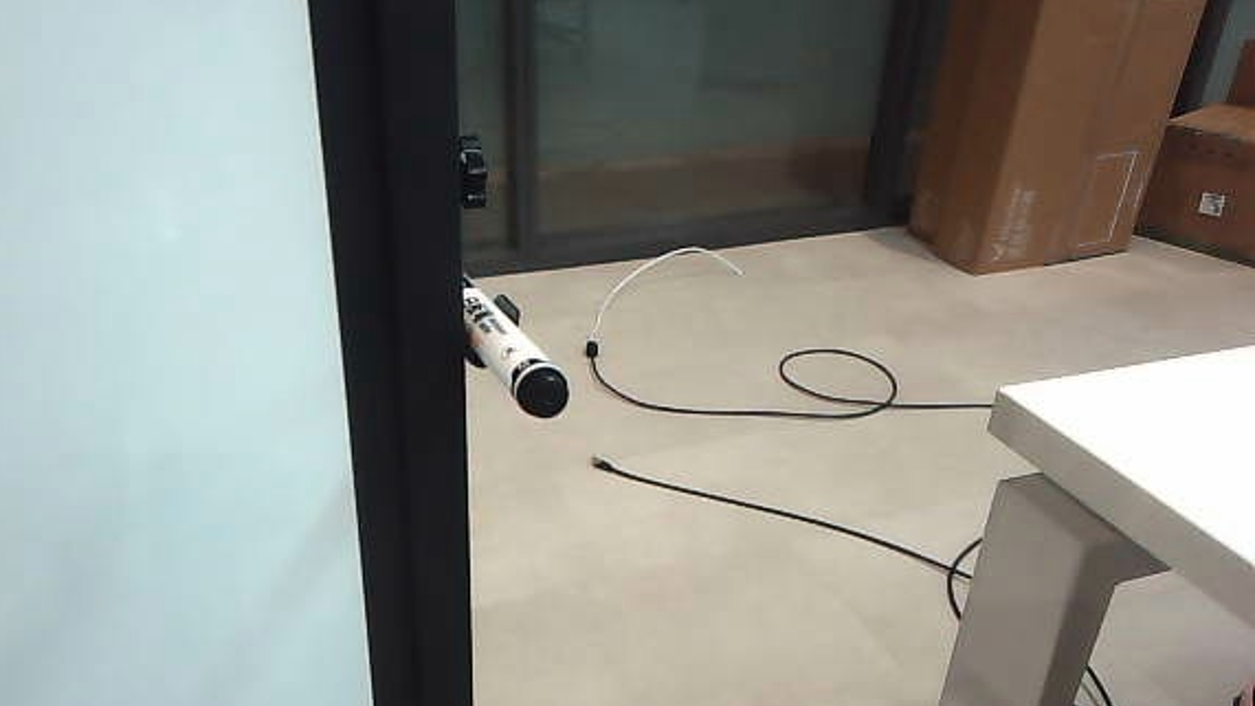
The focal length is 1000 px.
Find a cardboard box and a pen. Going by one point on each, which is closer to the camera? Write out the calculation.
Cardboard box: pixel (1058, 75), depth ≈ 250.4 cm
Pen: pixel (513, 353), depth ≈ 28.7 cm
Comparison: 28.7 < 250.4
Answer: pen
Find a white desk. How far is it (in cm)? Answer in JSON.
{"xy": [1135, 443], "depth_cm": 44.7}
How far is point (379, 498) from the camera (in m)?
0.340
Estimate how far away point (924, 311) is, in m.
2.538
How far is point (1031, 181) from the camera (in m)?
2.644
